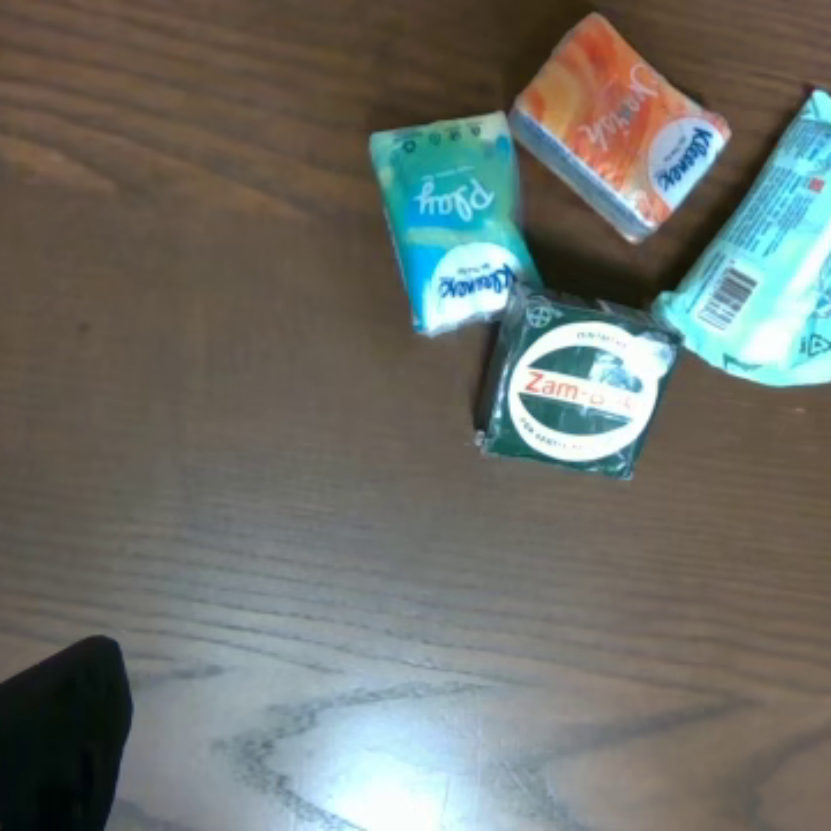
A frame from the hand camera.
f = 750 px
### Does a 20 cm opening suffice to grasp the orange pack across its width? Reply YES or NO.
YES

### What's the range from the camera to the orange pack?
28.3 cm

